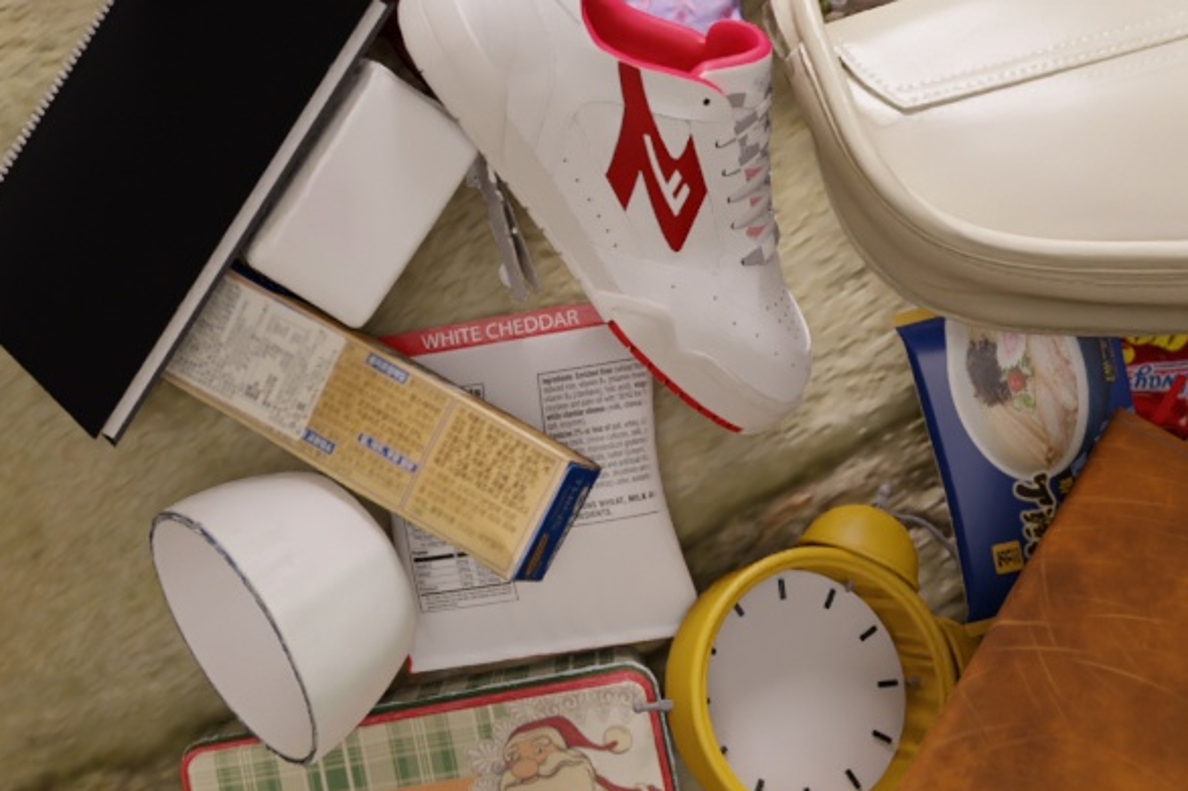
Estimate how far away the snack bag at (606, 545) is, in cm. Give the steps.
Edges: (506, 313), (553, 656)
Actual size: about 14.6 cm
Size in the image = sqrt((553 - 506)^2 + (656 - 313)^2) = 346 px
Focal length: about 1860 px
Distance = focal length * actual size / size in the image = 1860 * 14.6 / 346 = 78.5 cm
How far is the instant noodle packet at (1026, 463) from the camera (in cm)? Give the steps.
Edges: (975, 326), (975, 619)
Actual size: about 11.7 cm
Size in the image = 619 - 326 = 293 px
Distance = focal length * actual size / size in the image = 1860 * 11.7 / 293 = 74.3 cm
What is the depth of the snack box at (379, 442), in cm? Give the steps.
Edges: (190, 323), (565, 531)
Actual size: about 17.6 cm
Size in the image = sqrt((565 - 190)^2 + (531 - 323)^2) = 429 px
Distance = focal length * actual size / size in the image = 1860 * 17.6 / 429 = 76.3 cm
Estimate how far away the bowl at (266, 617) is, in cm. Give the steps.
Edges: (190, 496), (335, 747)
Actual size: about 11.7 cm
Size in the image = sqrt((335 - 190)^2 + (747 - 496)^2) = 290 px
Distance = focal length * actual size / size in the image = 1860 * 11.7 / 290 = 75.0 cm
